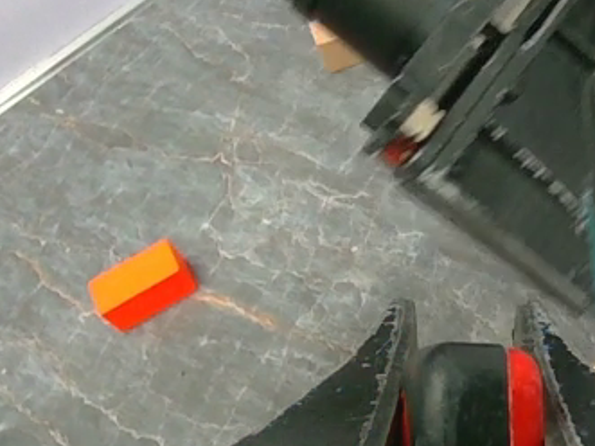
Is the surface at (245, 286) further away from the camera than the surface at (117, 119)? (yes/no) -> No.
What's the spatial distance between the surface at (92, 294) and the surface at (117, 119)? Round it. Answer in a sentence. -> From the surface at (92, 294) to the surface at (117, 119) it is 16 cm.
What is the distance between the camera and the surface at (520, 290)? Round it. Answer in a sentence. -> Along the camera's viewing axis, the surface at (520, 290) is 42 cm out.
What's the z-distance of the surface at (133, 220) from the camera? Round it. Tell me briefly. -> The depth at the surface at (133, 220) is 53 cm.
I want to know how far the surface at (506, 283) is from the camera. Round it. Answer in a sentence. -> The camera is separated from the surface at (506, 283) by 42 cm.
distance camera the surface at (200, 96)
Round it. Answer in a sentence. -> The photo places the surface at (200, 96) at a depth of 57 cm.
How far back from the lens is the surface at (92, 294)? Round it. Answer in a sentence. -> Along the camera's viewing axis, the surface at (92, 294) is 48 cm out.
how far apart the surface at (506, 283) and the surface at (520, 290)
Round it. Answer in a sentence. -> From the surface at (506, 283) to the surface at (520, 290) it is 1 cm.
